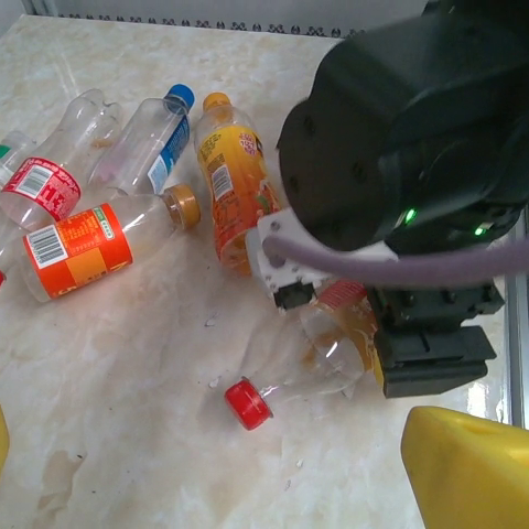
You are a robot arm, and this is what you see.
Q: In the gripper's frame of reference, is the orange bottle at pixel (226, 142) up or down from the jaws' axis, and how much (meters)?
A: 0.003m up
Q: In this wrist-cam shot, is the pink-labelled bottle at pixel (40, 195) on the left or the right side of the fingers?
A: Left
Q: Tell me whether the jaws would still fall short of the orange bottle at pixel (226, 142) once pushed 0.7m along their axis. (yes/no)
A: No
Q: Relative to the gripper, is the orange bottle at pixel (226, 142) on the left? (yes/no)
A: No
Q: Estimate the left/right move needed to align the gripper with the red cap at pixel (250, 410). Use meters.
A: 0.030m to the right
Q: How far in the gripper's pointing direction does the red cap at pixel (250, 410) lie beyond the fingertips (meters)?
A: Roughly 0.139m
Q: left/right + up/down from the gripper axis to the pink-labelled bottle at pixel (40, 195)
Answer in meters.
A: 0.147m to the left; 0.039m down
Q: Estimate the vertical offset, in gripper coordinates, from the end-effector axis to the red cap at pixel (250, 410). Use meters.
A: 0.130m down
